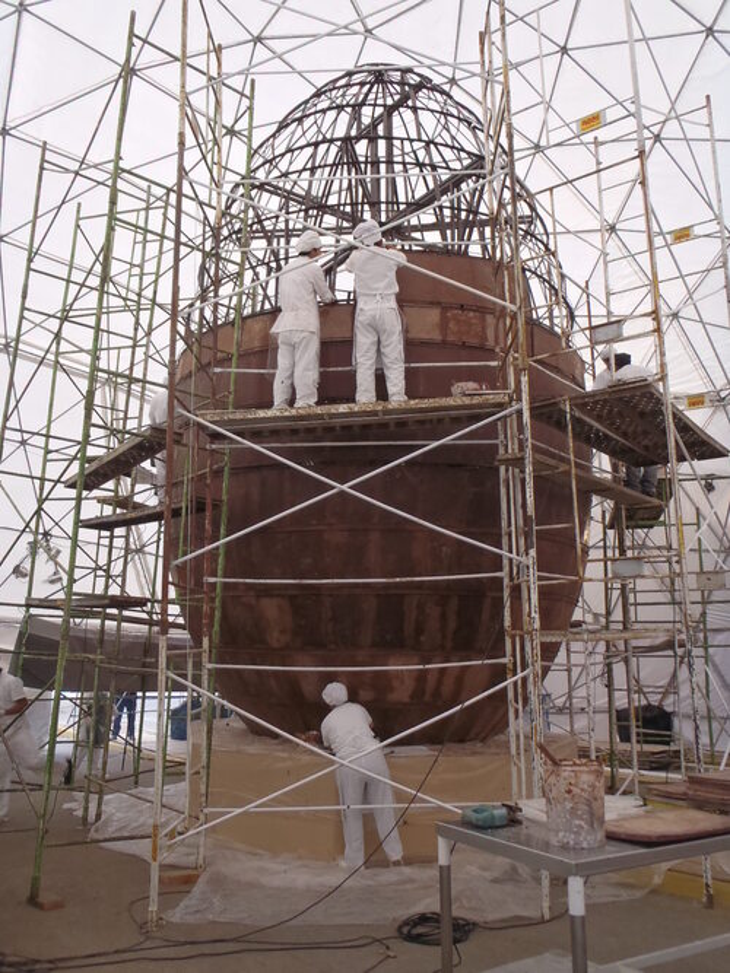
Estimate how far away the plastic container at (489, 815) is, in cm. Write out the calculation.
Opposite edges: (461, 818), (510, 817)
Actual size: about 26.7 cm
Apparent size = sqrt((510 - 461)^2 + (818 - 817)^2) = 49 px
Focal length: about 810 px
Distance from the camera = focal length * actual size / apparent size = 810 * 26.7 / 49 = 441.4 cm
